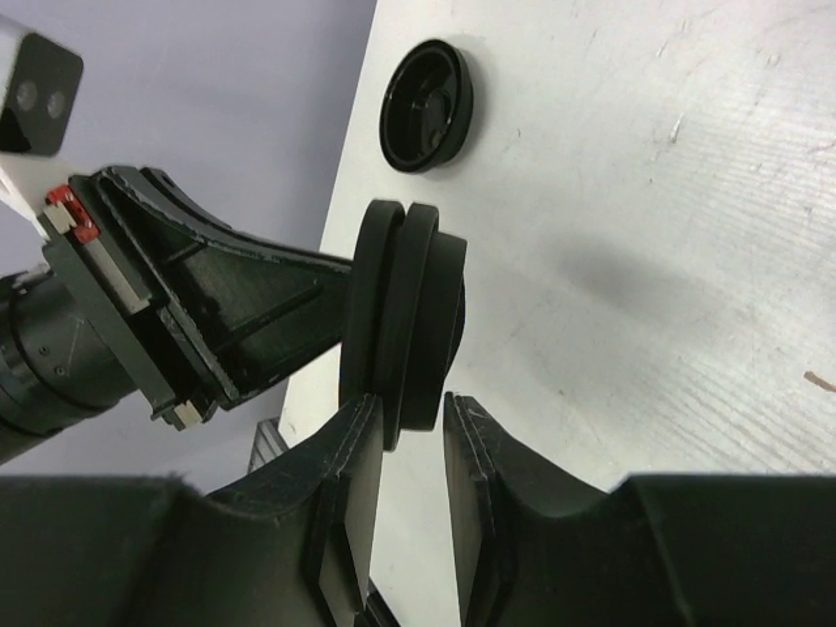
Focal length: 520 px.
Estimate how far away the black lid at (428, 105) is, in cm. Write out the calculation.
Actual size ≈ 8.4 cm
Opposite edges: (411, 172), (444, 43)
Size in the image = √((444 − 411)² + (172 − 43)²) = 133 px
Depth = focal length × actual size / size in the image = 520 × 8.4 / 133 = 32.8 cm
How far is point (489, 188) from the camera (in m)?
0.34
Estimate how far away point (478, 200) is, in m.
0.34
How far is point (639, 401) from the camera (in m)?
0.26
